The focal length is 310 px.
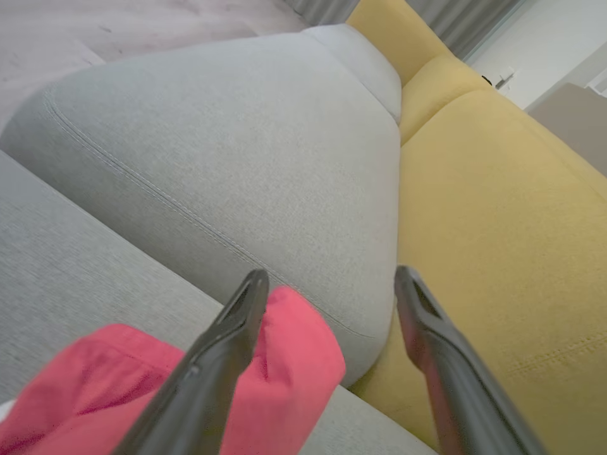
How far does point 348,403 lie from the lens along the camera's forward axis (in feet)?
0.986

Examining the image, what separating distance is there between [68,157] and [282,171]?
0.824 ft

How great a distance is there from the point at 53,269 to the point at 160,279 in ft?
0.235

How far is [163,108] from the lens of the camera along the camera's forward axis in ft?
1.358

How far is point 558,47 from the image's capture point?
1.412 metres

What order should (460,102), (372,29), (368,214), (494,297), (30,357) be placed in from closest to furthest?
(30,357), (494,297), (368,214), (460,102), (372,29)

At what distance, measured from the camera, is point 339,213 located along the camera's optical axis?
1.684 ft

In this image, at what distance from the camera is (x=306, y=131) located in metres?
0.602

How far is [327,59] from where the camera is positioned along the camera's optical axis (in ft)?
3.476

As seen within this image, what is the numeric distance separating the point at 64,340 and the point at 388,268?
453 mm

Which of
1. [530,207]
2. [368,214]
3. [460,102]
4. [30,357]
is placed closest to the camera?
[30,357]

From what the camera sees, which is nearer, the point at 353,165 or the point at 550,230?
the point at 550,230

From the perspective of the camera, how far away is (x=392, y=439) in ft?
0.995

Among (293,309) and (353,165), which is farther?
(353,165)

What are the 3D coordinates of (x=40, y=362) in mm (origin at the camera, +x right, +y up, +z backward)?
(-145, -75, -172)

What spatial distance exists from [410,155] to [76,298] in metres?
1.076

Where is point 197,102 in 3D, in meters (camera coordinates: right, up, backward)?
(-0.146, 0.174, -0.459)

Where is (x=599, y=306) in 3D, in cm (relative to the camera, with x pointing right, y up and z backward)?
(31.0, -8.1, -29.3)

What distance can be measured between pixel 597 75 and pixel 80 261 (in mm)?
1695

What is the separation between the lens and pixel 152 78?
444 mm

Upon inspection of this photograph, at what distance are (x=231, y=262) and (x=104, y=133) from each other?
7.67 inches

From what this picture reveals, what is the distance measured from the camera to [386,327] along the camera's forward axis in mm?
462

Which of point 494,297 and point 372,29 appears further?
point 372,29
